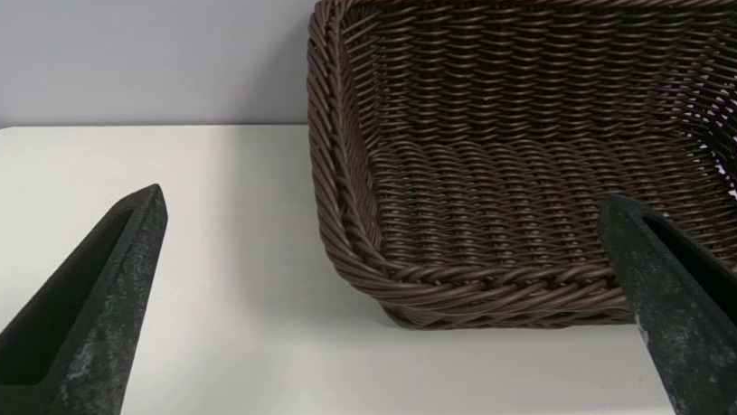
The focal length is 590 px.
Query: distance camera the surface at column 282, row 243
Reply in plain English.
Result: Close to 34.4 cm.
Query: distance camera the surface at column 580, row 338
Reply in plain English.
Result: Close to 31.9 cm.
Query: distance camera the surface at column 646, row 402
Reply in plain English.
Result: Close to 29.7 cm.
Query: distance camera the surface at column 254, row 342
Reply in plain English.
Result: Close to 30.3 cm.
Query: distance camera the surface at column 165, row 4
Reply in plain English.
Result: Close to 33.4 cm.
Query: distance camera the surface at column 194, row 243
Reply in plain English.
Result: Close to 34.0 cm.
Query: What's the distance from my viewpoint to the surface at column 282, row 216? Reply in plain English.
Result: 35.7 cm from the camera.
